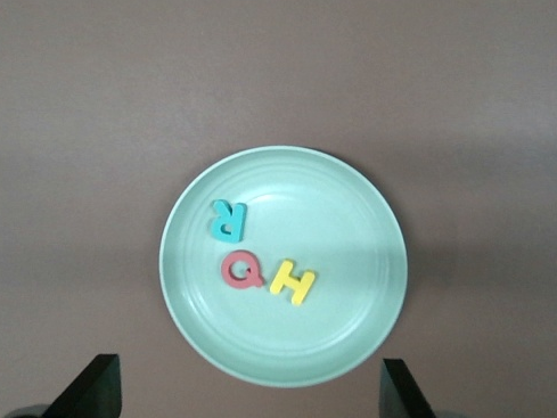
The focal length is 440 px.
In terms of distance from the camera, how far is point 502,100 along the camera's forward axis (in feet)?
1.129

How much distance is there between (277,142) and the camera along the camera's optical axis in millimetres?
365

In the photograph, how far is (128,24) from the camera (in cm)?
36.3

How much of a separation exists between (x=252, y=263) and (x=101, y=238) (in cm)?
13.8

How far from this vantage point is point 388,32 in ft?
1.132

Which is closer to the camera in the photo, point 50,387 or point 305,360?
point 305,360

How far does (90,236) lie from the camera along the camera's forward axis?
39.1 centimetres

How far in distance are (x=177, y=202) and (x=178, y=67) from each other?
0.112 meters

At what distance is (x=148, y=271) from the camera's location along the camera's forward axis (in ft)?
1.281

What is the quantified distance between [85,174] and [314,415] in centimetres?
29.5

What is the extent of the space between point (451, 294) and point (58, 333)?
354 mm

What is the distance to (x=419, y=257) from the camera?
36.7cm

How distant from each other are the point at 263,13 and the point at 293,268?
20.8cm

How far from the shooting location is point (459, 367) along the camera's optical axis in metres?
0.377

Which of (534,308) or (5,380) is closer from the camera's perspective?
(534,308)

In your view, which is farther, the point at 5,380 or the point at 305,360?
the point at 5,380

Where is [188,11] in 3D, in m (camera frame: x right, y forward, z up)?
(-0.073, 0.357, 0.160)

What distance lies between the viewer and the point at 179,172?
37.6 centimetres

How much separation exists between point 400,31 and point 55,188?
319 millimetres

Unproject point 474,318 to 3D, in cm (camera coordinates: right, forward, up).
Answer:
(16.5, 36.9, -9.2)

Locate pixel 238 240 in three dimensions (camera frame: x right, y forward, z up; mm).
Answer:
(-33, 368, -27)
